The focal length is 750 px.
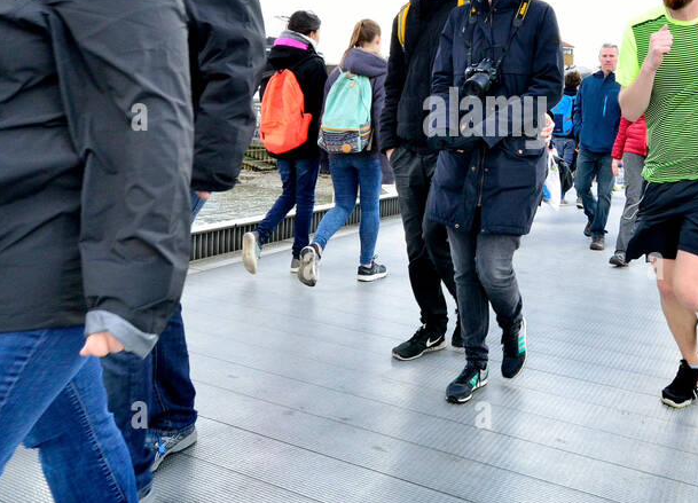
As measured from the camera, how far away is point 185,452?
2839 mm

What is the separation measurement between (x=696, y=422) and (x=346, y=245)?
390 centimetres

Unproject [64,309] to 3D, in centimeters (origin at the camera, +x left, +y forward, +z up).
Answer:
(48, 143, -9)

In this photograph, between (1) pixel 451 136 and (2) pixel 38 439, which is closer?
(2) pixel 38 439

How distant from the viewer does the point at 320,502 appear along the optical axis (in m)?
2.44

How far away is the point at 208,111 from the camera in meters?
2.28

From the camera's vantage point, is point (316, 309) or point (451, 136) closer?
point (451, 136)

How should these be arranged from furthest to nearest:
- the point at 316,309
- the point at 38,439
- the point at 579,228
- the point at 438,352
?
1. the point at 579,228
2. the point at 316,309
3. the point at 438,352
4. the point at 38,439

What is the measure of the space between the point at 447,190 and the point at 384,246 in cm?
323

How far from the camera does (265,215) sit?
6.03 m

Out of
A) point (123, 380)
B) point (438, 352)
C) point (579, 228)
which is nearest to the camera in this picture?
point (123, 380)

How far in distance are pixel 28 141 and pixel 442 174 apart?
82.6 inches

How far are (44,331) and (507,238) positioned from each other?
2.08 metres

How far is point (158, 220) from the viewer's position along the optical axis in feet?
4.43

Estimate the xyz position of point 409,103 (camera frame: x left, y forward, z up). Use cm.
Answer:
(-30, 357, 71)

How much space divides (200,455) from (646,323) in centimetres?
261

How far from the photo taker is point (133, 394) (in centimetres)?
242

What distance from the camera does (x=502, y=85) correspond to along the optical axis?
308 cm

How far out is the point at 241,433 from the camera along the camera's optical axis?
2953 millimetres

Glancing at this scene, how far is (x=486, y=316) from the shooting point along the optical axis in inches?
132

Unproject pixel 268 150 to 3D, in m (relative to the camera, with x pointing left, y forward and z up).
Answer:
(0.52, 5.27, 0.70)

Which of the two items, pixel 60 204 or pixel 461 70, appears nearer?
pixel 60 204

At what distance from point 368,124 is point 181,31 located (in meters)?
3.77
